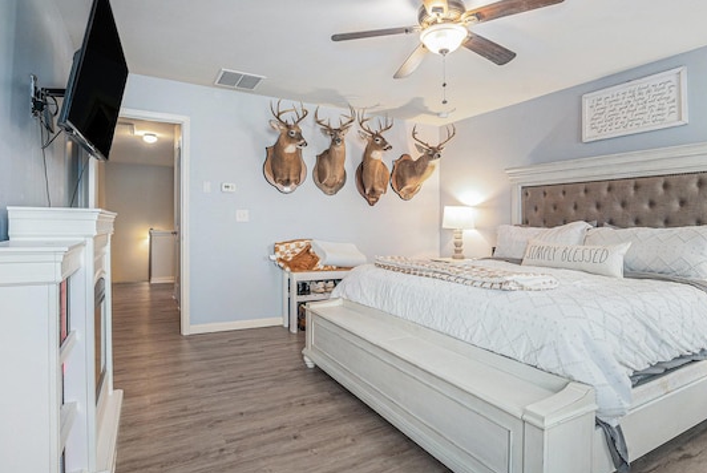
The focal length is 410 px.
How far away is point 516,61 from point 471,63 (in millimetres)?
363

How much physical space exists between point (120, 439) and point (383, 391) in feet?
4.53

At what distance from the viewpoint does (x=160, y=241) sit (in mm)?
7771

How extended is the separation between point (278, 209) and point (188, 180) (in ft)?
3.13

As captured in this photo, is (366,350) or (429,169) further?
(429,169)

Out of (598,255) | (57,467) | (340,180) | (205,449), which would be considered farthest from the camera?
(340,180)

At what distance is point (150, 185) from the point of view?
8165 mm

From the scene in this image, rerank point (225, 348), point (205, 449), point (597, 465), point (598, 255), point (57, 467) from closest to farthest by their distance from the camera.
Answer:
point (57, 467)
point (597, 465)
point (205, 449)
point (598, 255)
point (225, 348)

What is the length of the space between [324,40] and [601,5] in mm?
1795

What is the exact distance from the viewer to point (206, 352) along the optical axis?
3.50 metres

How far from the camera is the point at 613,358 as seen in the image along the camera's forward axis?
5.27 feet

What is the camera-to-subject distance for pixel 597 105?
3.60 m

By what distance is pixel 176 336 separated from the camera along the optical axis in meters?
3.99

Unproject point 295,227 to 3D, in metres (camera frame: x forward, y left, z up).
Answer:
(4.56, 0.65, 0.10)

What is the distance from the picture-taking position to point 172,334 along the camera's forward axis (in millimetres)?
4087

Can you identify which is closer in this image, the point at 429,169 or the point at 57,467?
the point at 57,467

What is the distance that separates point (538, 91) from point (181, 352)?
4142 millimetres

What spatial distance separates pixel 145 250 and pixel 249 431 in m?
6.93

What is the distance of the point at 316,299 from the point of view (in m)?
4.31

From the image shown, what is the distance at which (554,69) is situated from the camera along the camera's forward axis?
3427 mm

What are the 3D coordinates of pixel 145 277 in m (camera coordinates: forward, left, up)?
(8.08, 4.09, -0.79)

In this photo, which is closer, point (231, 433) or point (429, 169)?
point (231, 433)

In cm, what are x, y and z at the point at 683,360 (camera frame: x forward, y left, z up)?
(196, -161, -60)
